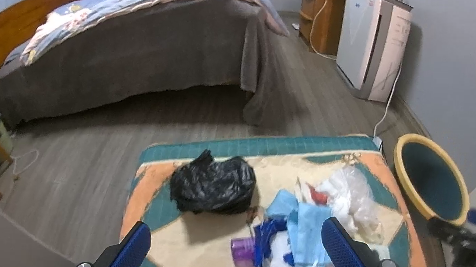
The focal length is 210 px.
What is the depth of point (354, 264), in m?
0.071
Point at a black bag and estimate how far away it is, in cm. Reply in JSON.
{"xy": [205, 184], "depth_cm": 33.8}
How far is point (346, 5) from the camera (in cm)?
87.3
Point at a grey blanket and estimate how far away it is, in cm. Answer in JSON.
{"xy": [212, 41], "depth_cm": 65.0}
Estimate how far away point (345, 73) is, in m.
1.078
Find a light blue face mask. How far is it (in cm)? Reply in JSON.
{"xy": [305, 219], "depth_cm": 23.9}
